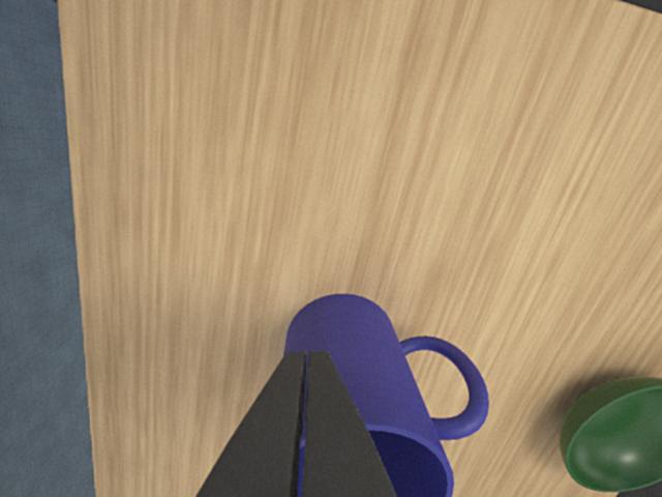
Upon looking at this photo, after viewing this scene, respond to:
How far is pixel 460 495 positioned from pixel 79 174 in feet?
1.45

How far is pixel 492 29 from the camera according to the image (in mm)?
167

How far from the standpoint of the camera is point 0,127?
419mm

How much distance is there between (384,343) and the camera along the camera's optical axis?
0.17m

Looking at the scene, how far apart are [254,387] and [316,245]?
13.7 centimetres

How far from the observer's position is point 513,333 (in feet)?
0.79

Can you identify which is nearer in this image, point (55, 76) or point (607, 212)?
point (607, 212)

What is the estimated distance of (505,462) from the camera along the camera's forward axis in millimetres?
292

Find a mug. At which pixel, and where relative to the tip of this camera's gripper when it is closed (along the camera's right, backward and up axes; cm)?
(389, 389), offset (3.6, -3.1, -2.6)

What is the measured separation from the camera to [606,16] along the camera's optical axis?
0.17 metres

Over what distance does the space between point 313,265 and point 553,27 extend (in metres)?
0.20

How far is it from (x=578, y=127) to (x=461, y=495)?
0.36 metres

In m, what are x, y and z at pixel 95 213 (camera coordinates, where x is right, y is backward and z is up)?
(-0.155, -0.193, 0.023)

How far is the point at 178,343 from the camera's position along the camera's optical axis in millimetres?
229

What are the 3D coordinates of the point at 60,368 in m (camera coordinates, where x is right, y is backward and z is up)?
(-0.574, -0.622, -0.254)

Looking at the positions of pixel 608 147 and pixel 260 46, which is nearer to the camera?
pixel 260 46

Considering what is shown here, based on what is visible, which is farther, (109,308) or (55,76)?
(55,76)

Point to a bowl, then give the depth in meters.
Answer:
[614,436], 0.279 meters

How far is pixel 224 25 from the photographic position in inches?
6.35
